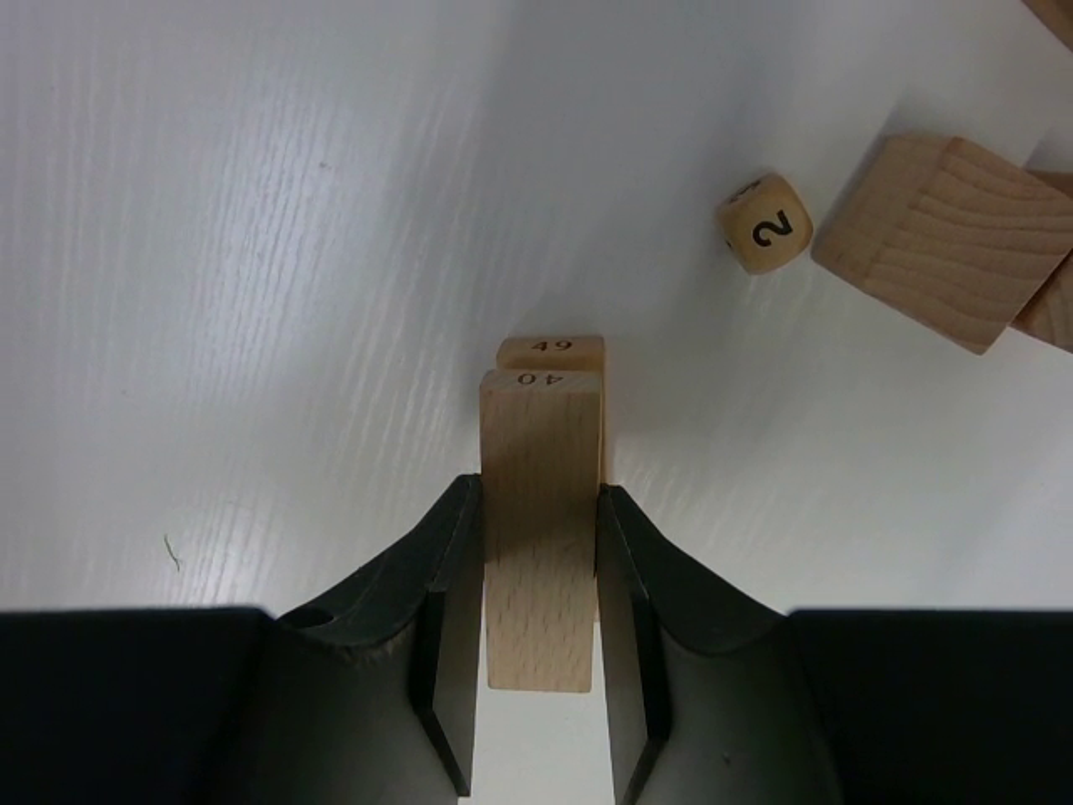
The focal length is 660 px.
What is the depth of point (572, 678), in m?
0.148
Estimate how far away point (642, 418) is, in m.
0.164
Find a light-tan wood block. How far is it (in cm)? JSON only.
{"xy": [542, 428], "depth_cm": 12.9}
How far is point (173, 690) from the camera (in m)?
0.032
